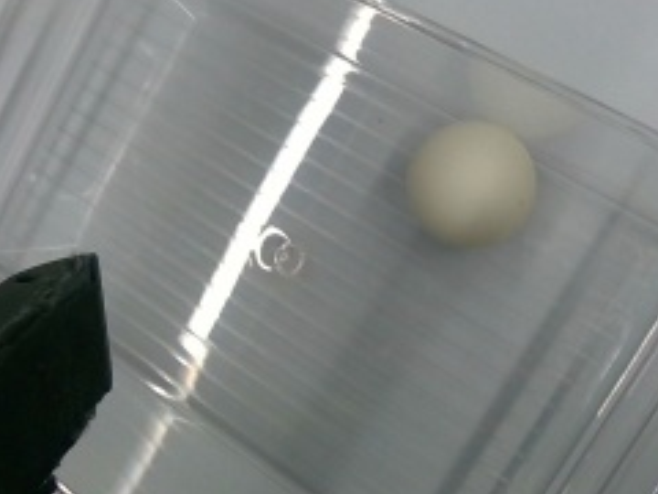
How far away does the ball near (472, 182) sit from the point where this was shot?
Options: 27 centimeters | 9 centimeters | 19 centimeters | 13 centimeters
19 centimeters
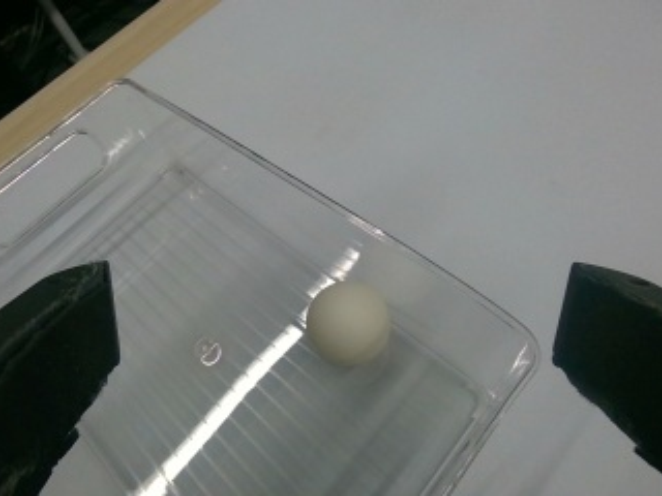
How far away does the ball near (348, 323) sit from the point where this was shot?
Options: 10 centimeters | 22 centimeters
22 centimeters
